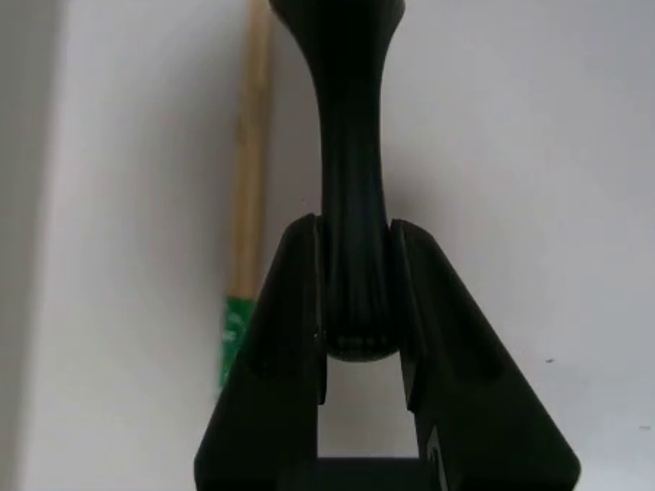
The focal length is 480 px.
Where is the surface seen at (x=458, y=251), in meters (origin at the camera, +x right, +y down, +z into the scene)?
(0.059, 0.003, 0.217)

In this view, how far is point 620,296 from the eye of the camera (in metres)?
0.21

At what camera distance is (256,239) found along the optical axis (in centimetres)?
22.5

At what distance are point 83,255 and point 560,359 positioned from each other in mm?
223

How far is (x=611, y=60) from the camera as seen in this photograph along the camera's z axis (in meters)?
0.22

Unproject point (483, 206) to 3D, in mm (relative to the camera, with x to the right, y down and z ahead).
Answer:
(71, -18, 219)

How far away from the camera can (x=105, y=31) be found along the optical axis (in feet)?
0.80

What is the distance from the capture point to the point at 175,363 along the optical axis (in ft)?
0.72

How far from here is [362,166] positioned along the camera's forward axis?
14.0 centimetres

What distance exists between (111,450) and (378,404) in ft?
0.40

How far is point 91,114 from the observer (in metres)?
0.24

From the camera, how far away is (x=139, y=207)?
233mm

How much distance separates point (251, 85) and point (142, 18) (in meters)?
0.07

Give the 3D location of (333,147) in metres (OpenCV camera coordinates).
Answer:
(0.002, -0.028, 0.138)

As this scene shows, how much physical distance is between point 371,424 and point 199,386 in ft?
0.26

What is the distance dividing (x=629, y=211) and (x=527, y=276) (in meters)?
0.05

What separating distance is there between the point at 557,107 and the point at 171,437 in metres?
0.23

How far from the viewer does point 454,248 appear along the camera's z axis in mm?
217
